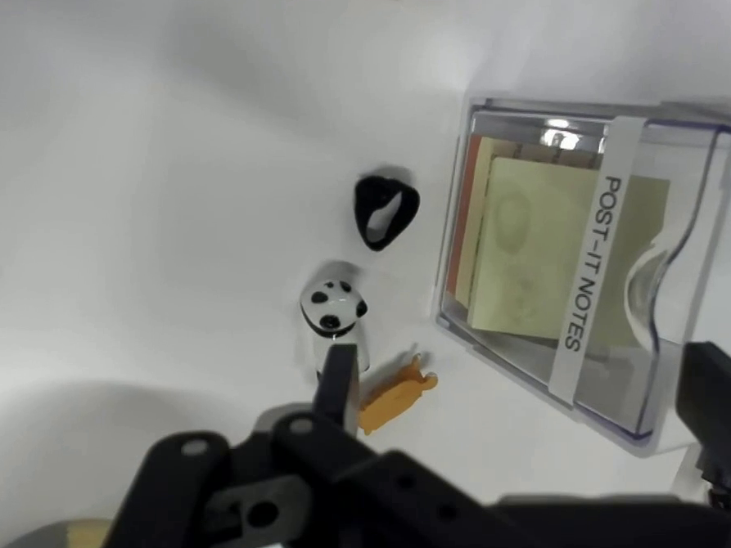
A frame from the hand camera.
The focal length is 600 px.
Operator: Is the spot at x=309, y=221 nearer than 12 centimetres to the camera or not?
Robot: Nope.
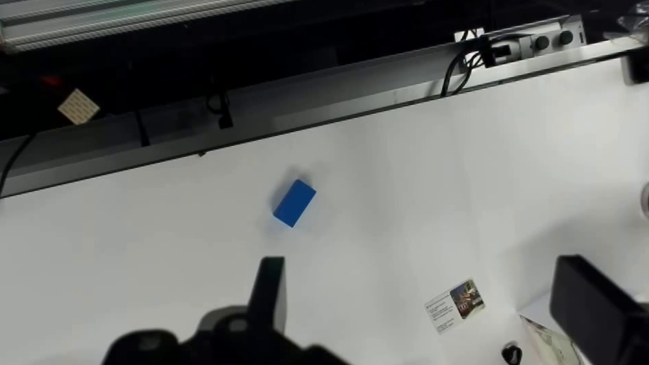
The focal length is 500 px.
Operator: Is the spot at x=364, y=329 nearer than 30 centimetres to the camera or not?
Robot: Nope.
